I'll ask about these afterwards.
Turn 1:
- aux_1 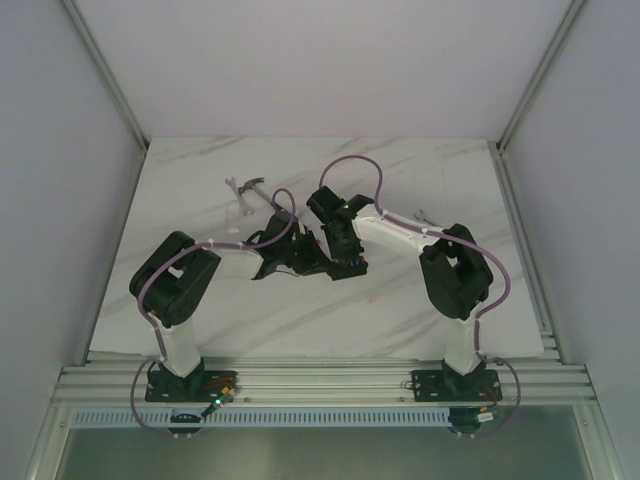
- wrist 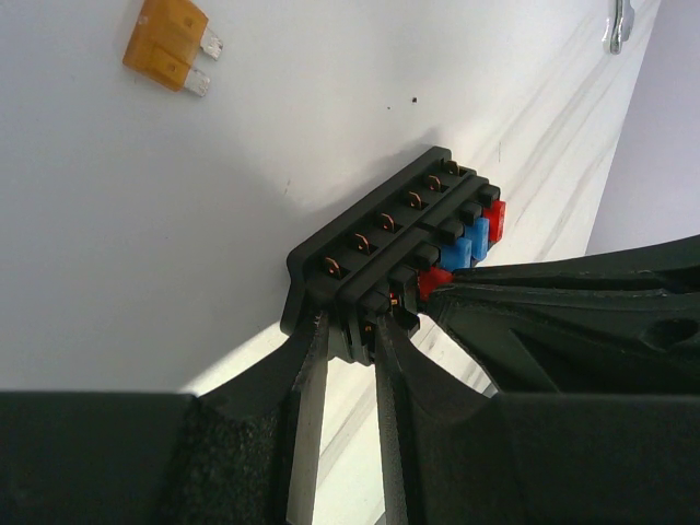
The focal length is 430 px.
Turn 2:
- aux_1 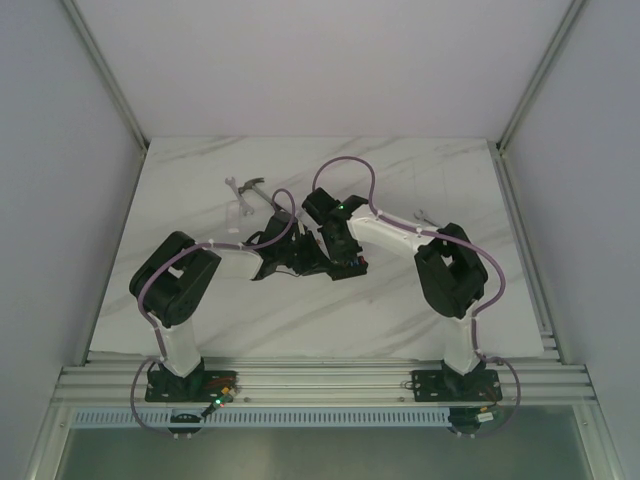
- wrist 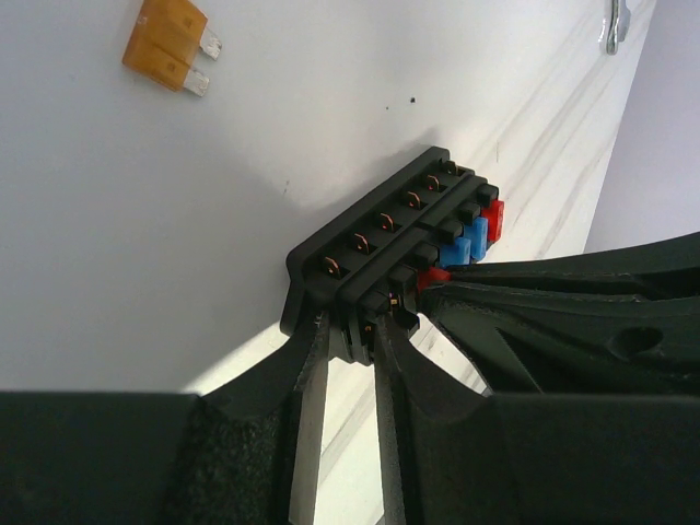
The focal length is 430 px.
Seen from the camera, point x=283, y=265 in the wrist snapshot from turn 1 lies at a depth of 14 centimetres.
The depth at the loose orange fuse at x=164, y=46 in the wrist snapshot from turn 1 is 9 centimetres.
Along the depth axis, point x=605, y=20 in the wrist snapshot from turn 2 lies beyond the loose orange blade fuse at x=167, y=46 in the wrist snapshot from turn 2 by 24 centimetres.
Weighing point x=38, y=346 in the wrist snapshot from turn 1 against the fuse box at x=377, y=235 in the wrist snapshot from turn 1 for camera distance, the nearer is point x=38, y=346 in the wrist snapshot from turn 1.
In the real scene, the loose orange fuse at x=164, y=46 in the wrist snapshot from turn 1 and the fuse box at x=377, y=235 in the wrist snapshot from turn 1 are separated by 9 centimetres, point to point.
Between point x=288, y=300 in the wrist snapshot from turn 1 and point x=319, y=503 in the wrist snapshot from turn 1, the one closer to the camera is point x=288, y=300 in the wrist snapshot from turn 1.
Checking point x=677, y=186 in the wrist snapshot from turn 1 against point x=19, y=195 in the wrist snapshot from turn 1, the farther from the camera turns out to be point x=677, y=186 in the wrist snapshot from turn 1.
